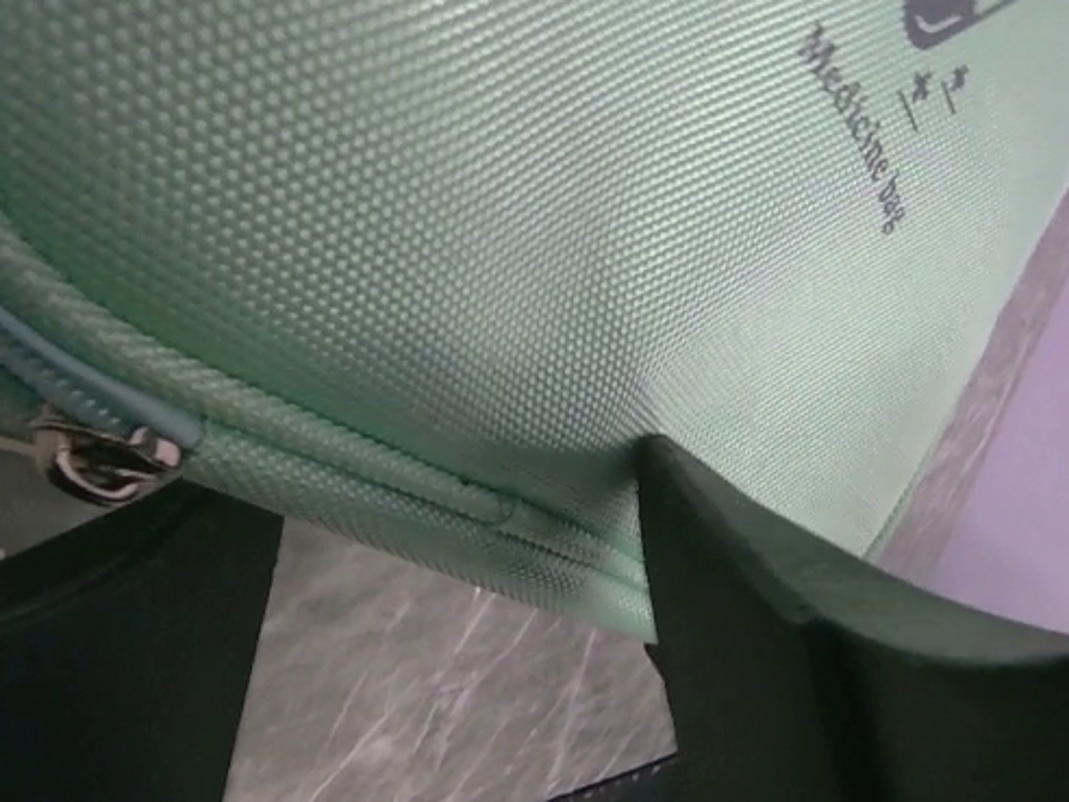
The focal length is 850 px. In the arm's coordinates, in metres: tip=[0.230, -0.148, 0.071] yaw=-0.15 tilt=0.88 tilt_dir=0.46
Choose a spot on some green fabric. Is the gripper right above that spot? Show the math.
Green fabric: pixel (455, 155)
Going straight down, the gripper lands at: (458, 441)
Gap right in the image ≈ -0.018 m
Gap up in the image ≈ 0.056 m
Image right, in the arm's axes = (cos(yaw), sin(yaw)) = (cos(-0.15), sin(-0.15)) = (0.989, -0.149)
Image up, in the arm's axes = (-sin(yaw), cos(yaw)) = (0.149, 0.989)
Move = gap right × image right + gap up × image up = -0.018 × (0.989, -0.149) + 0.056 × (0.149, 0.989) = (-0.009, 0.058) m
Target = tip + move = (0.230, -0.148) + (-0.009, 0.058) = (0.221, -0.090) m
Length of the move = √((-0.009)² + 0.058²) = 0.059 m
Lined up (within 0.02 m)? 0.059 ≥ 0.02, so no
